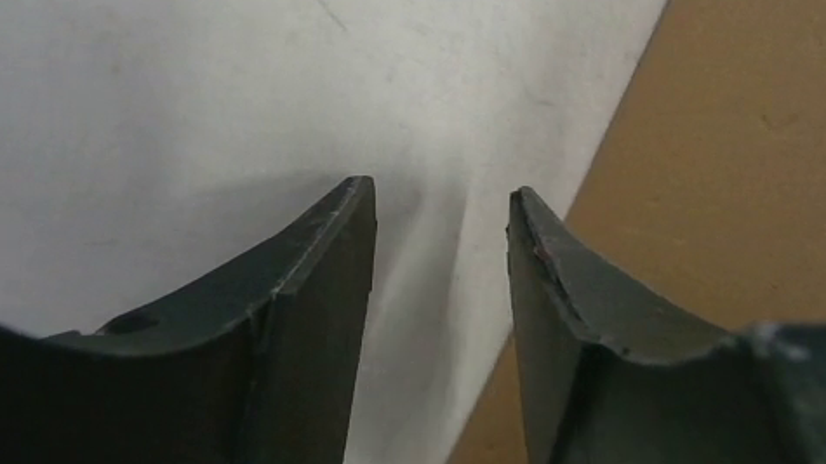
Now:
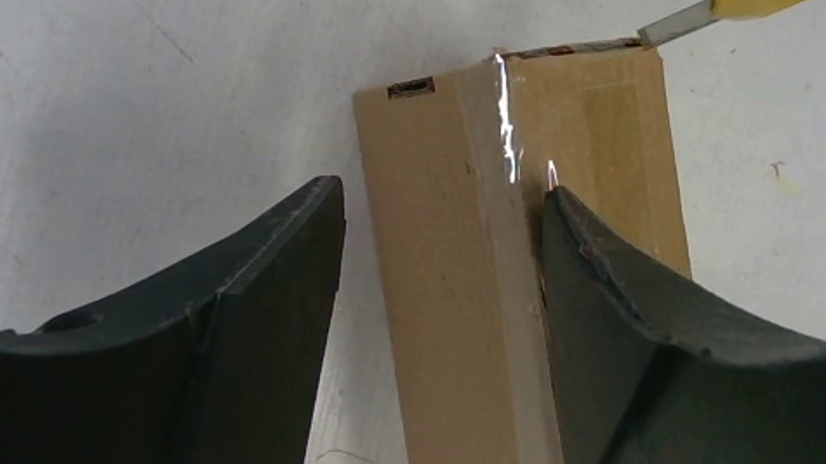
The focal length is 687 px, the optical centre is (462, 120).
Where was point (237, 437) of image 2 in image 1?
on the gripper
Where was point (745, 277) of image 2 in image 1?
out of view
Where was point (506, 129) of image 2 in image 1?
moved
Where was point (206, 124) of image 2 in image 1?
[363, 114]
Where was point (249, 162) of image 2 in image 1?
[412, 164]
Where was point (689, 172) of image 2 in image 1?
hidden
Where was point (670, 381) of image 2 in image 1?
on the gripper
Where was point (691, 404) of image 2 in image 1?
on the gripper
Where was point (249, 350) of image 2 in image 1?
on the gripper
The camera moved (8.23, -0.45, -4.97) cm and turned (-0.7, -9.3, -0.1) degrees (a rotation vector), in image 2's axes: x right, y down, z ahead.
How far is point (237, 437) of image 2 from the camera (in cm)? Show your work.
Same point in image 1: it moves with the camera, so can't triangulate
Depth by eye ~ 8.5 cm
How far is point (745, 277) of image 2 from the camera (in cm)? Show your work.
Same point in image 1: out of view, so can't triangulate
Depth by eye ~ 31.4 cm
